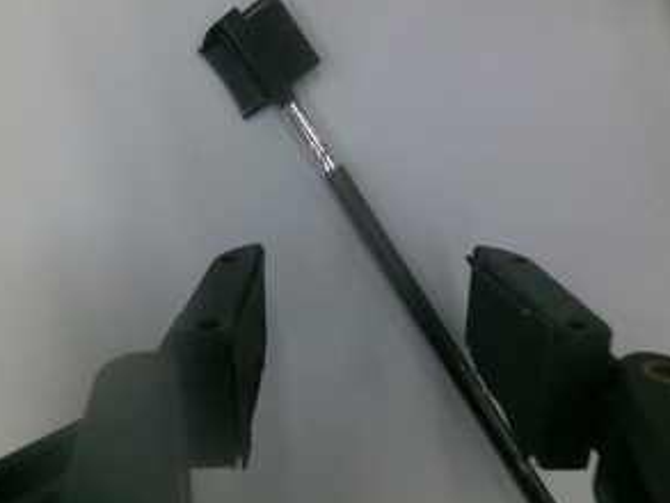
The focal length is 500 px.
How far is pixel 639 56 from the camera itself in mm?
127

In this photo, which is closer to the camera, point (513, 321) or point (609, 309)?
point (513, 321)

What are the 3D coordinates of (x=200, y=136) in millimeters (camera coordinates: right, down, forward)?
(-37, -31, 134)

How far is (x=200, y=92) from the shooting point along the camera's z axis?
133 millimetres

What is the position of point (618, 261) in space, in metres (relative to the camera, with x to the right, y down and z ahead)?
(0.074, 0.003, 0.130)

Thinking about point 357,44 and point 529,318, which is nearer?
point 529,318

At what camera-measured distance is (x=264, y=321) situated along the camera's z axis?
3.86 inches

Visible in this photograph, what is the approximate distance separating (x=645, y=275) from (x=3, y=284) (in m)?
0.176

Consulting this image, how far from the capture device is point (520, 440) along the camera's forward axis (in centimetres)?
7.9

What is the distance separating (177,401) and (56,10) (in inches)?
4.93

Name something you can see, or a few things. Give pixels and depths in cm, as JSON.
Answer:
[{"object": "thin black comb-headed brush", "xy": [344, 186], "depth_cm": 13.0}]

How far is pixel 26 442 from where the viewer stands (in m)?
0.142

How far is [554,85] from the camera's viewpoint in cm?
12.8

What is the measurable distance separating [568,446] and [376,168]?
0.266 ft

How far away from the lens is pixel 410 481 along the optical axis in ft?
0.449

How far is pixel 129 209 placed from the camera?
13.6cm

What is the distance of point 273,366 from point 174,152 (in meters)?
0.065

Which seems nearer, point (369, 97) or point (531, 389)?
point (531, 389)
